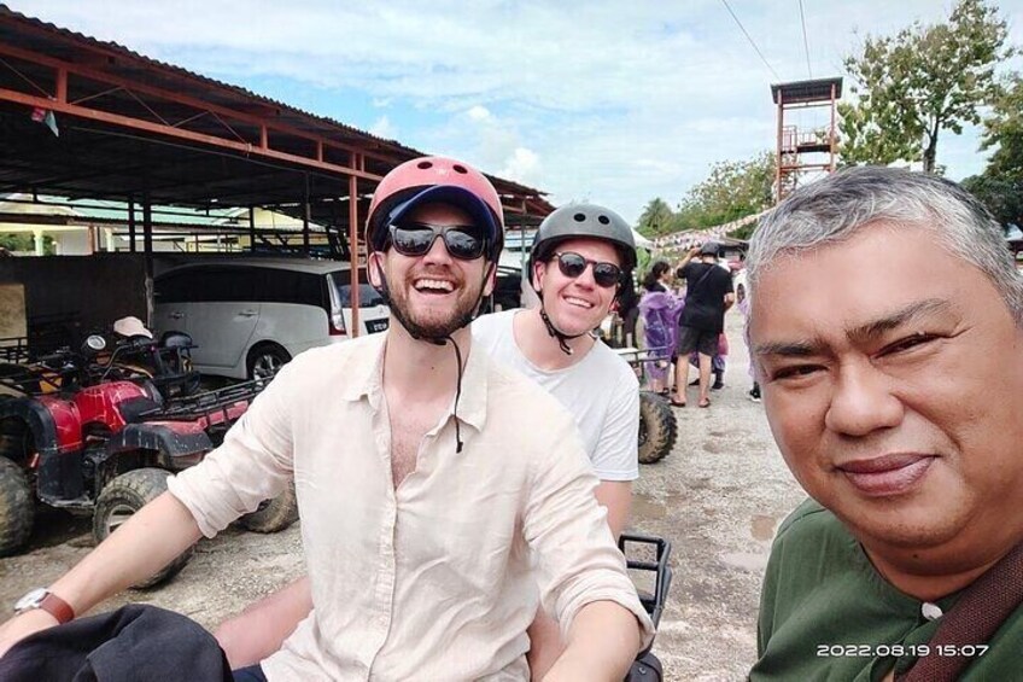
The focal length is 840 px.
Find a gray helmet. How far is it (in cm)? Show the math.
Pixel: (584, 229)
Opposite edges: (537, 231), (631, 233)
Apparent size = √((631 − 537)² + (233 − 231)²) = 94 px
Actual size ≈ 21.2 cm
Distance from the camera = focal length × actual size ÷ apparent size = 840 × 21.2 ÷ 94 = 189.4 cm
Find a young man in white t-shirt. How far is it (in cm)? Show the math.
Pixel: (556, 367)
Opposite edges: (249, 664), (632, 240)
Apparent size = √((632 − 249)² + (664 − 240)²) = 571 px
Actual size ≈ 120.8 cm
Distance from the camera = focal length × actual size ÷ apparent size = 840 × 120.8 ÷ 571 = 177.7 cm
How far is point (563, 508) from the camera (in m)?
1.163
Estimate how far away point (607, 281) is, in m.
1.840
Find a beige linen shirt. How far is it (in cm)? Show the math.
Pixel: (422, 530)
Opposite edges: (216, 450), (650, 624)
Apparent size = √((650 − 216)² + (624 − 450)²) = 468 px
Actual size ≈ 66.7 cm
Distance from the camera = focal length × actual size ÷ apparent size = 840 × 66.7 ÷ 468 = 119.7 cm
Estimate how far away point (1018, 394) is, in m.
0.753
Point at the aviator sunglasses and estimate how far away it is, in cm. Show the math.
Pixel: (430, 233)
Opposite edges: (391, 235), (485, 244)
Apparent size = √((485 − 391)² + (244 − 235)²) = 94 px
Actual size ≈ 14.0 cm
Distance from the camera = focal length × actual size ÷ apparent size = 840 × 14.0 ÷ 94 = 125.1 cm
